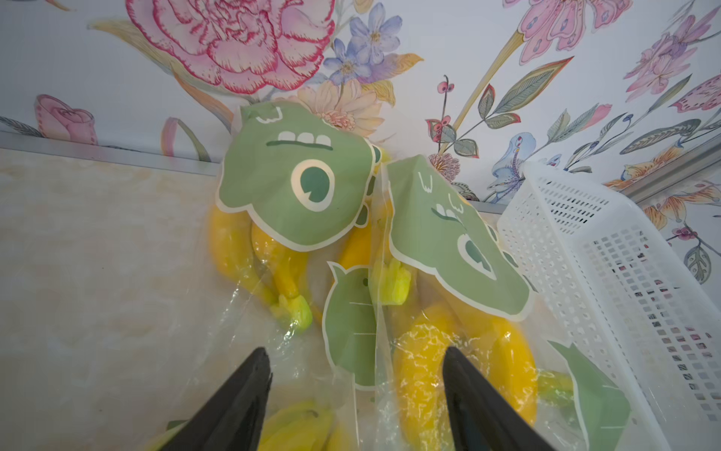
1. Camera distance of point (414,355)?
About 7.4 in.
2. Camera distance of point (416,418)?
About 6.7 in.
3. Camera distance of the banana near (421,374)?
About 7.1 in.
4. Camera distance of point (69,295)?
About 7.9 in.
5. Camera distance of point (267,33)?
About 8.9 in.
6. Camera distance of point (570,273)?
About 11.0 in.
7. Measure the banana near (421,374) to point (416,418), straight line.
About 1.0 in.
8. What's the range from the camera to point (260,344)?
About 8.9 in.
